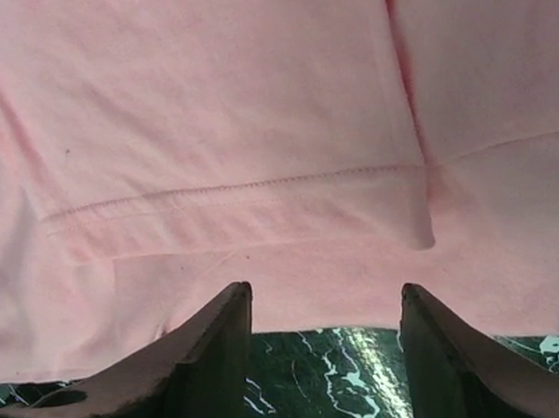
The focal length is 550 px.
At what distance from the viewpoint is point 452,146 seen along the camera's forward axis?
0.143 m

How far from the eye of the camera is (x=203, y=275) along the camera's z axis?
0.215 metres

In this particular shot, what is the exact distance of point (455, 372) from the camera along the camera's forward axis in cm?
8.4

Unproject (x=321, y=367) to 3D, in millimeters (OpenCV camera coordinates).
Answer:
(19, 70, 239)

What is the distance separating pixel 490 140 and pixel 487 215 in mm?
27

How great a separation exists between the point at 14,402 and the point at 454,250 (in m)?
0.400

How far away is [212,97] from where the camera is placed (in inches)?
6.72

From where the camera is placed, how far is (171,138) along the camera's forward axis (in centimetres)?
18.5

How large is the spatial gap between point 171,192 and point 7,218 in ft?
0.410

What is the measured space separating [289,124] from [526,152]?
2.63 inches

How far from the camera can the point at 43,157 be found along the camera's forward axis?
0.218m

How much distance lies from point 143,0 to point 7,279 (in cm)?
21.0

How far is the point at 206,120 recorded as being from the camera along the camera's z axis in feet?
0.574

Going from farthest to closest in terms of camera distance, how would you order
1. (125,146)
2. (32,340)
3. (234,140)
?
1. (32,340)
2. (125,146)
3. (234,140)

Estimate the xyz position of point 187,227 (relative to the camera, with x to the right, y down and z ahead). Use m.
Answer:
(-0.033, 0.007, 0.202)

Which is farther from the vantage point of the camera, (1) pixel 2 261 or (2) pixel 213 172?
(1) pixel 2 261

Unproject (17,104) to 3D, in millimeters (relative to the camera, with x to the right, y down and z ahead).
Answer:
(-97, -39, 213)

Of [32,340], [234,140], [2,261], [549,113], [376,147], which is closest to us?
[549,113]

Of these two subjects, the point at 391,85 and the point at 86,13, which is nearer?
the point at 391,85

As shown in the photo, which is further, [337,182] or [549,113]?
[337,182]

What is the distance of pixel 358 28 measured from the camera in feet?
0.462

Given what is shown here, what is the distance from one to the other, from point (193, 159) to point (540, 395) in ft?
0.451

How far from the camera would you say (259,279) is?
204 millimetres
